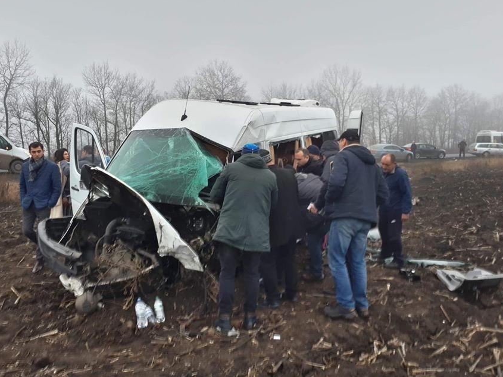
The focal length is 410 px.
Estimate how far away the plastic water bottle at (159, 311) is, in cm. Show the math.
Endpoints: (156, 296), (161, 323)
True size ~ 27.5 cm
Size in the image = sqrt((161 - 156)**2 + (323 - 296)**2) = 27 px
Depth = focal length * true size / size in the image = 410 * 27.5 / 27 = 417.6 cm
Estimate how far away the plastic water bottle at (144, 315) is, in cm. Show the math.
Endpoints: (140, 298), (143, 328)
True size ~ 31.0 cm
Size in the image = sqrt((143 - 140)**2 + (328 - 298)**2) = 30 px
Depth = focal length * true size / size in the image = 410 * 31.0 / 30 = 423.7 cm
